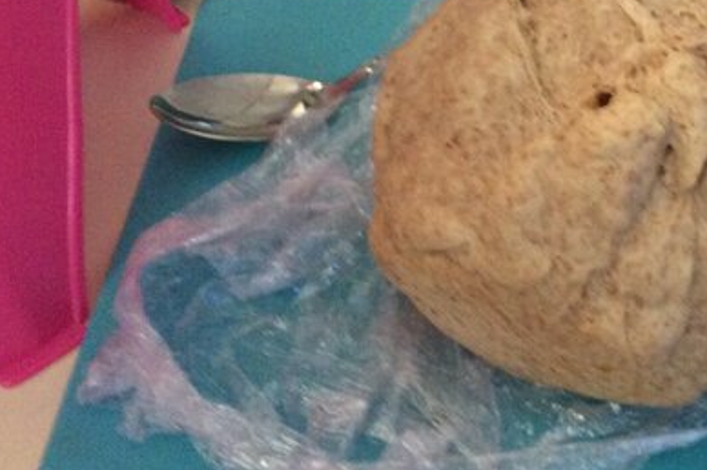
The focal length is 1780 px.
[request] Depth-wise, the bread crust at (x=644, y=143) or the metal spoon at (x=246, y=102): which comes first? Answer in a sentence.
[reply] Between the metal spoon at (x=246, y=102) and the bread crust at (x=644, y=143), the nearer to the camera turns out to be the bread crust.
